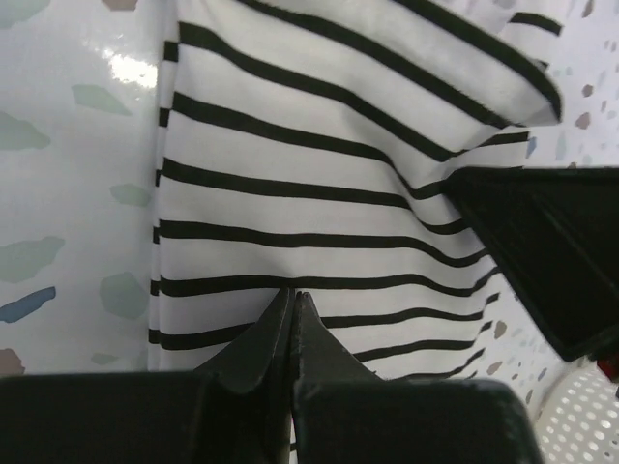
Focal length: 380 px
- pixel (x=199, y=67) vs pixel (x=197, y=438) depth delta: 0.08 metres
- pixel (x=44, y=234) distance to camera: 0.11 metres
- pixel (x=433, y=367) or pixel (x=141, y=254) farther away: Pixel (x=433, y=367)
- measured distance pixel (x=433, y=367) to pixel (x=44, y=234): 0.20 metres
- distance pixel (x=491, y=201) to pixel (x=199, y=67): 0.11 metres
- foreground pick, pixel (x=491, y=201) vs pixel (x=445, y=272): Pixel (x=491, y=201)
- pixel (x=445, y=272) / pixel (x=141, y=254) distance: 0.15 metres
